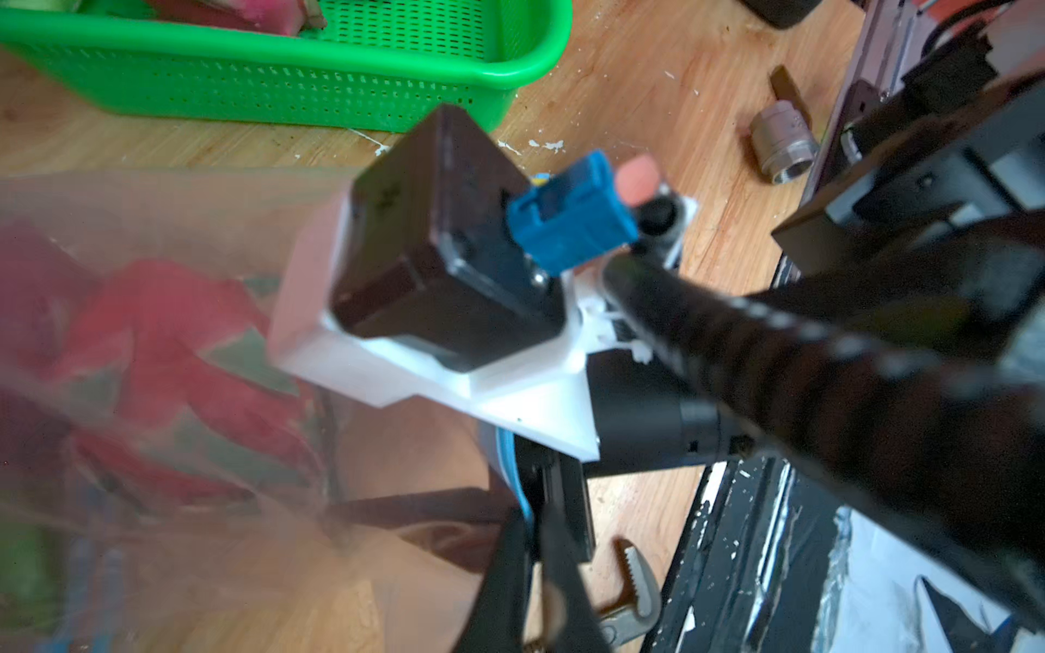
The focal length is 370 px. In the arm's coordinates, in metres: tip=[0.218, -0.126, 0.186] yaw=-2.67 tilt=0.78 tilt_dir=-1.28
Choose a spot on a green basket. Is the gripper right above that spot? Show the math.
Green basket: pixel (397, 57)
Spot straight below the gripper: (485, 468)
Error right in the image ≈ -0.064 m
Error up in the image ≈ 0.217 m
Image right, in the arm's axes = (cos(yaw), sin(yaw)) = (cos(-2.67), sin(-2.67)) = (-0.891, -0.454)
Image up, in the arm's axes = (-sin(yaw), cos(yaw)) = (0.454, -0.891)
Move = error right · image right + error up · image up = -0.064 · (-0.891, -0.454) + 0.217 · (0.454, -0.891) = (0.156, -0.164) m
New position = tip + move = (0.218, -0.126) + (0.156, -0.164) = (0.374, -0.290) m
Length of the move = √(0.156² + (-0.164)²) = 0.226 m
Lined up (within 0.02 m)? 0.226 ≥ 0.02, so no
